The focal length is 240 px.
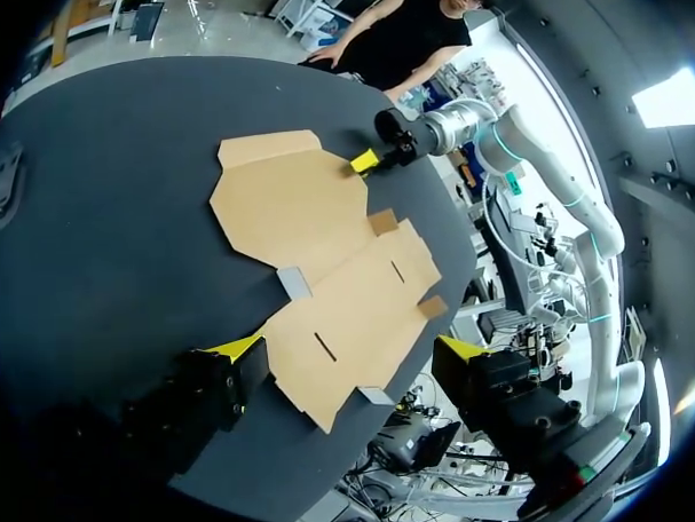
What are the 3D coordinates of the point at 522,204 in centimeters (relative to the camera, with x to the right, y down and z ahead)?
(326.8, -103.2, 356.5)

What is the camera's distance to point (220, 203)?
0.770 feet

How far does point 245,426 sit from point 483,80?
17.293 feet

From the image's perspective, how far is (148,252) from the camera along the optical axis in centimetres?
17.3

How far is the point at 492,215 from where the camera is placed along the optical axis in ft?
3.846

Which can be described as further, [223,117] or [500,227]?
[500,227]

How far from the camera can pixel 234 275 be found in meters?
0.230

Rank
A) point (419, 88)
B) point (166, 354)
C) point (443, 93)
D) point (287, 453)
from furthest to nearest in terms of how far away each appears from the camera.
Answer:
point (443, 93) > point (419, 88) > point (287, 453) > point (166, 354)

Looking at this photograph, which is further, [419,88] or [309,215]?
[419,88]

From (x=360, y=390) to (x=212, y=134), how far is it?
38.8cm

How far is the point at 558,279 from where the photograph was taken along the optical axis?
1.052 m

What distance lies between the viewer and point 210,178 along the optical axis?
0.777 ft

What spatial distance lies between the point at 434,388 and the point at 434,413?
204 mm

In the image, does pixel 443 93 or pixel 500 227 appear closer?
pixel 500 227

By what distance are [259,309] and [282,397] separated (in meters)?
0.098

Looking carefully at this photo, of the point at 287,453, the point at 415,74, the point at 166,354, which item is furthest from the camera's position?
the point at 415,74

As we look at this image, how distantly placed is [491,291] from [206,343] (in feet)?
7.733

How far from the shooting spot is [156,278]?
17.4 centimetres

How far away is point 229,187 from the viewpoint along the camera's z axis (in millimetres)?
248

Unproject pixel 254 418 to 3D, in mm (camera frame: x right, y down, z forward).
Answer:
(-93, 159, 192)

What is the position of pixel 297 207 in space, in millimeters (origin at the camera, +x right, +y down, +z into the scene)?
(-66, -69, 307)

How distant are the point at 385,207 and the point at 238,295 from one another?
312mm

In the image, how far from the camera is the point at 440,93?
334.9 cm
